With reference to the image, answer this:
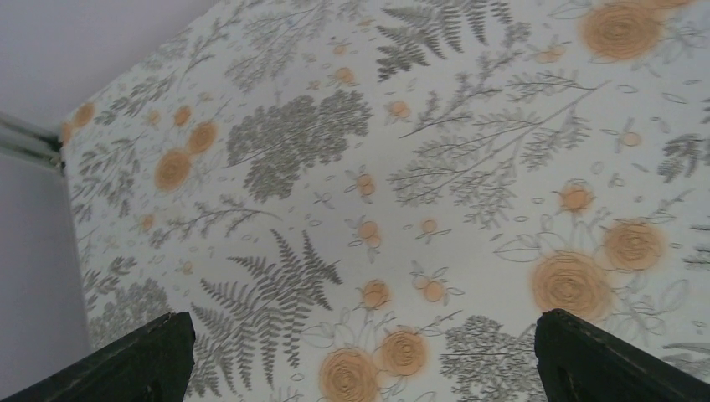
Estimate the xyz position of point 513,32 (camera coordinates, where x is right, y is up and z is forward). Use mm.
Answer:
(113, 121, 259)

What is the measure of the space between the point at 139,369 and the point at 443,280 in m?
0.19

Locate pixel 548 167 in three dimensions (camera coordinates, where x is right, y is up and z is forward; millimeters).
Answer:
(121, 20, 228)

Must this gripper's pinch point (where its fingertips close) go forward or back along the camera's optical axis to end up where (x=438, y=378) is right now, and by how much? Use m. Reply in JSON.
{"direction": "forward", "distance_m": 0.121}

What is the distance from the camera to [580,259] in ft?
0.69

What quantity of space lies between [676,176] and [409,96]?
0.17 meters

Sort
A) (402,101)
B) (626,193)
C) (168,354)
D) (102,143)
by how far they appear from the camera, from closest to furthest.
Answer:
(168,354) < (626,193) < (402,101) < (102,143)

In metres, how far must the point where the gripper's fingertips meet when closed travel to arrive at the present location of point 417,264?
0.15

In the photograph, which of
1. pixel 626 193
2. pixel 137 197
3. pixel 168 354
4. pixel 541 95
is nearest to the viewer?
pixel 168 354

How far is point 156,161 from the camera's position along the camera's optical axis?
0.34m

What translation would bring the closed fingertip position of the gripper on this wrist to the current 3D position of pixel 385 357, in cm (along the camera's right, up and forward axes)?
(1.7, -6.5, 13.4)

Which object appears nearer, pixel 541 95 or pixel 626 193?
pixel 626 193

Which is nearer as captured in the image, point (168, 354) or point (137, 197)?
point (168, 354)

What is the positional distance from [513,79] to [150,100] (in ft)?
1.11

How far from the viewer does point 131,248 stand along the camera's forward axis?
1.053ft

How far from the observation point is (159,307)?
29.4 centimetres

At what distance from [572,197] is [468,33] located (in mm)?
142

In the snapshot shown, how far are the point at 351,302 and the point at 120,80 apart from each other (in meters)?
0.35

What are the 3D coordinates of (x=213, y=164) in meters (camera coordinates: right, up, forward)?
(-0.125, 0.031, 0.316)

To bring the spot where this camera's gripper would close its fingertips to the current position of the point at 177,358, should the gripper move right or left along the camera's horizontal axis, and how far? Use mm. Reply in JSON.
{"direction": "left", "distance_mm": 45}

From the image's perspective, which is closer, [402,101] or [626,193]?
[626,193]

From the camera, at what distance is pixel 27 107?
0.40 metres

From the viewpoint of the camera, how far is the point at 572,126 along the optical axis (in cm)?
23.0

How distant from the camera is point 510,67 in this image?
0.25 metres

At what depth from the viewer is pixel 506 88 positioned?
0.25 meters

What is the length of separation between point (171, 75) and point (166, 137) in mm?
70

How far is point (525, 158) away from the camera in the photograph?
0.23 meters
